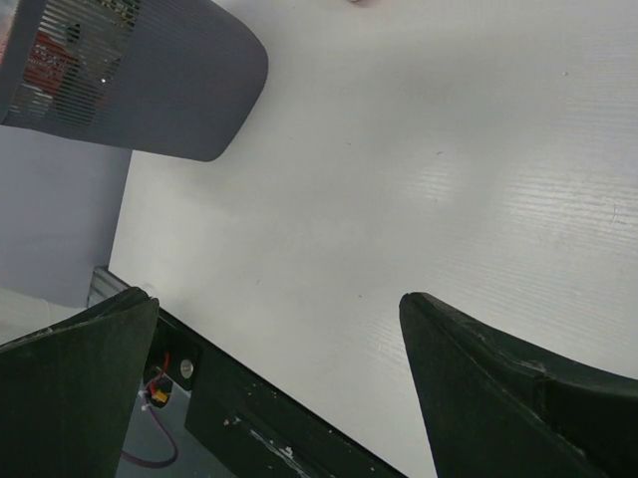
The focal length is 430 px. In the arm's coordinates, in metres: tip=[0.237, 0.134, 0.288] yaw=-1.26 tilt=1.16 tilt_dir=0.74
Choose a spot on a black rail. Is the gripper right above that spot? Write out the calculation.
Black rail: pixel (263, 419)
Where the gripper would land: (513, 289)
Gap right in the picture ≈ -0.291 m
Gap up in the picture ≈ -0.165 m
Picture right, in the arm's axes = (cos(yaw), sin(yaw)) = (cos(-1.26), sin(-1.26)) = (0.306, -0.952)
Picture up, in the arm's axes = (-sin(yaw), cos(yaw)) = (0.952, 0.306)
Move = gap right · picture right + gap up · picture up = -0.291 · (0.306, -0.952) + (-0.165) · (0.952, 0.306) = (-0.246, 0.227) m
New position = tip + move = (0.237, 0.134) + (-0.246, 0.227) = (-0.009, 0.361) m
Length of the move = √((-0.246)² + 0.227²) = 0.335 m
Lined up (within 0.02 m)? 0.335 ≥ 0.02, so no
